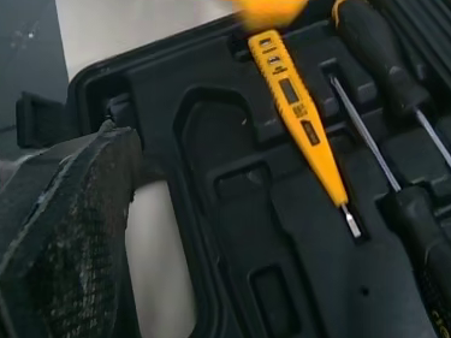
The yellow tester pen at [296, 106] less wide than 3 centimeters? Yes.
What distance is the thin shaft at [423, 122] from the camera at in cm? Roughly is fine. 22
